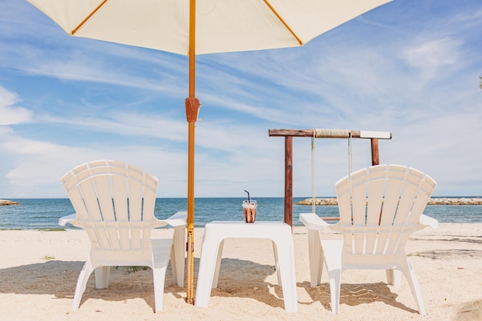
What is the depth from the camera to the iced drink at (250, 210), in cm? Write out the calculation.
Opposite edges: (251, 199), (251, 223)
True size parallel to the image plane ≈ 18.5 cm
Size in pixels = 223 - 199 = 24 px
Focal length ≈ 360 px
Distance = focal length × true size / size in pixels = 360 × 18.5 / 24 = 277.5 cm
